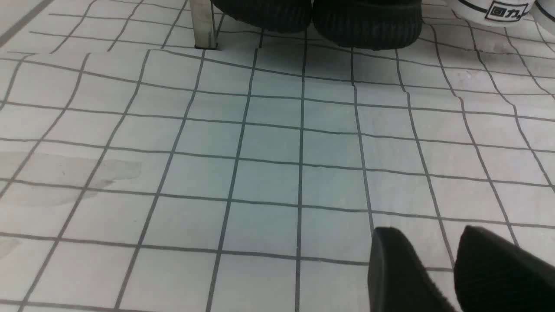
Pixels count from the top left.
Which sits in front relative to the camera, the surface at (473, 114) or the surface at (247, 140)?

The surface at (247, 140).

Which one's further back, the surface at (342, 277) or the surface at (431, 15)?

The surface at (431, 15).

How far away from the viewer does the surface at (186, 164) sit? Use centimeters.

28 centimeters.

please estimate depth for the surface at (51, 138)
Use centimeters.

29 centimeters.

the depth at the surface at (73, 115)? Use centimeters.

31 centimeters.

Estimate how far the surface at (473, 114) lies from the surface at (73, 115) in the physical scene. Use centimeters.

34 centimeters.

